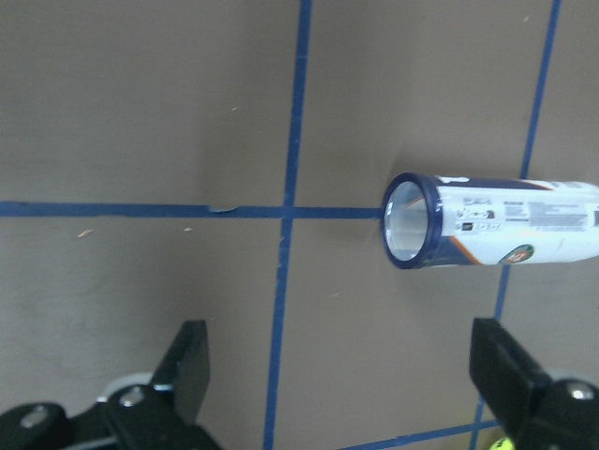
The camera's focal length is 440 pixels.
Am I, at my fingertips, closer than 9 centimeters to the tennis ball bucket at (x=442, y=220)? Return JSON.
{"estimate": false}

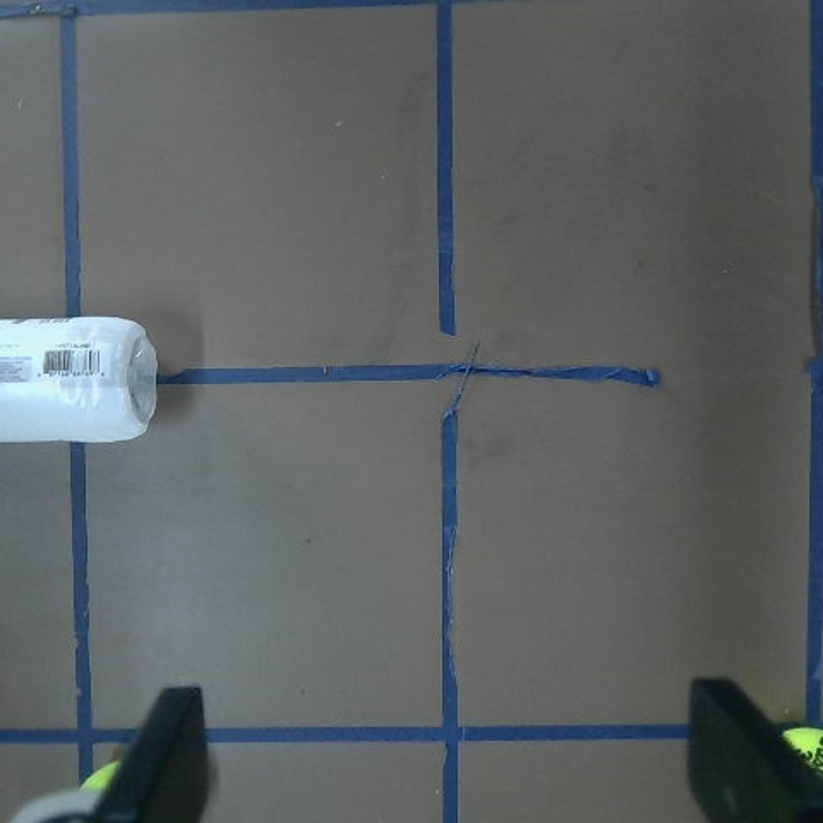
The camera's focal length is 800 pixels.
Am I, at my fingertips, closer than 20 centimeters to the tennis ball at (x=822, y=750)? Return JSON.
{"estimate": false}

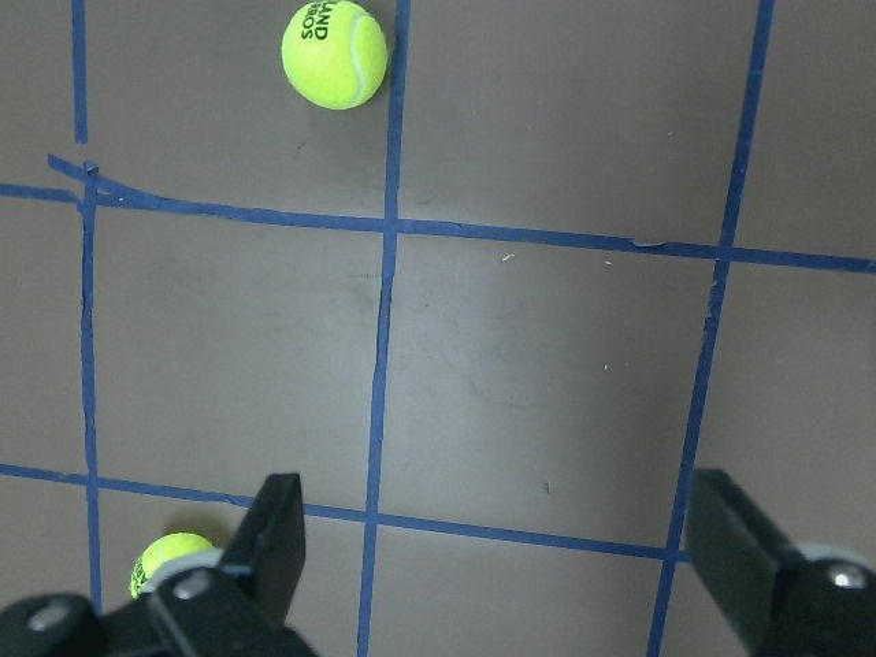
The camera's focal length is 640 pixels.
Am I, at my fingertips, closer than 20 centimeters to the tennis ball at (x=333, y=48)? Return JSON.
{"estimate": false}

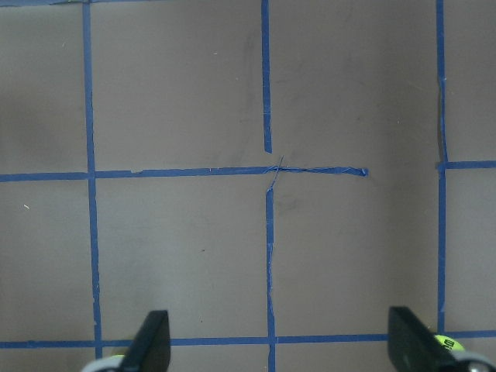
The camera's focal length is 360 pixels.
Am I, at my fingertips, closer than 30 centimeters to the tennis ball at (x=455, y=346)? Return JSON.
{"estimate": false}

